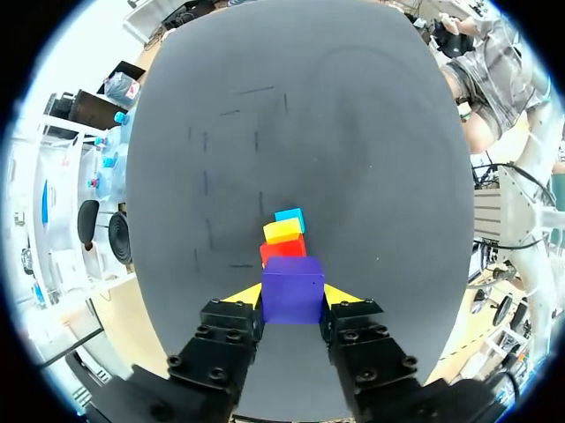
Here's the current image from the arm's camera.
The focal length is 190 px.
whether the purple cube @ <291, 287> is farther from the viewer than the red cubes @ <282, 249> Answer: no
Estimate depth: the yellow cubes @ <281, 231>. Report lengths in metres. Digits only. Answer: 0.158
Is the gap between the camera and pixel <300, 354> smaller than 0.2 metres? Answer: no
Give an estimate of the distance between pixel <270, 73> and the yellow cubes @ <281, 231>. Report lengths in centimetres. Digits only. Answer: 25.9
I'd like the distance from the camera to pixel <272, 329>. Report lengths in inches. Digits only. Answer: 10.1
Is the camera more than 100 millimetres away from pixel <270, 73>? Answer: yes
